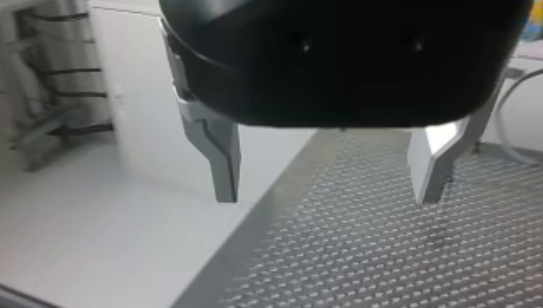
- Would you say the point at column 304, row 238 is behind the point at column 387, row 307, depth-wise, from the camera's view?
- Yes
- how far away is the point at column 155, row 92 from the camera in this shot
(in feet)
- The distance between the lens and the point at column 155, row 92 is 6ft.
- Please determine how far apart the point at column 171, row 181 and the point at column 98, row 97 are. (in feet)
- A straight line from the point at column 171, row 181 to the point at column 98, row 97 would be 2ft long.
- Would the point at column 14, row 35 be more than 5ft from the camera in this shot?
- Yes
